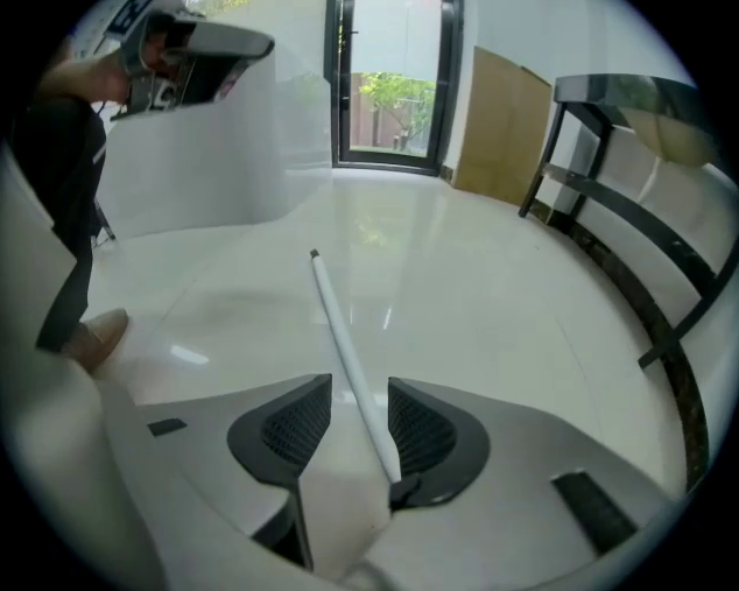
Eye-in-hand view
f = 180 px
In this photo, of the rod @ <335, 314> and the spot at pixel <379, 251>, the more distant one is the spot at pixel <379, 251>.
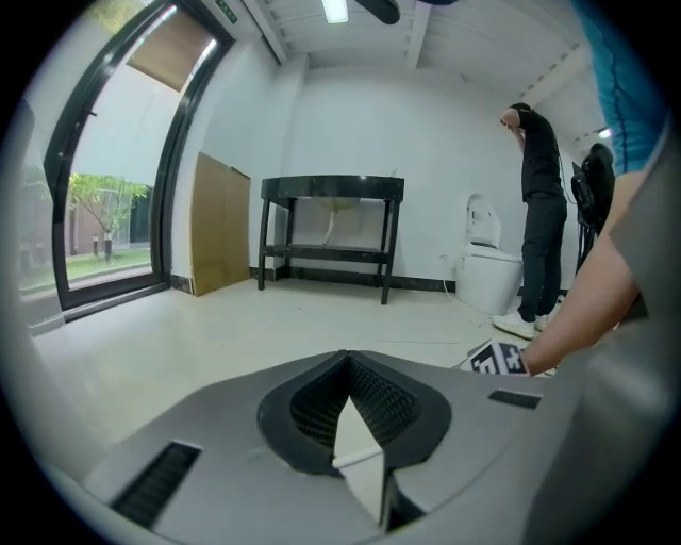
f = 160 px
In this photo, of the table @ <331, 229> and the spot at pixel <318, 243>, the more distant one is the spot at pixel <318, 243>.
